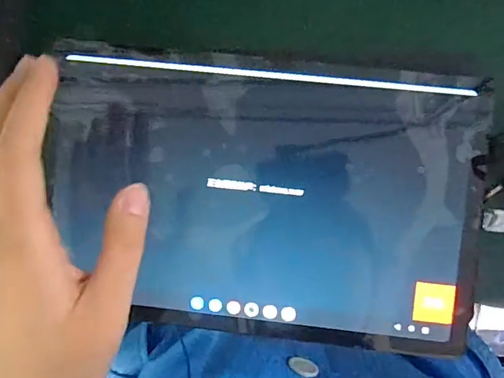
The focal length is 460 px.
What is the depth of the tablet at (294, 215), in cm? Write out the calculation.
Edges: (46, 174), (480, 218)
Actual span ≈ 24.1 cm
Apparent span = √((480 - 46)² + (218 - 174)²) = 436 px
Distance = focal length · actual span / apparent span = 460 · 24.1 / 436 = 25.4 cm
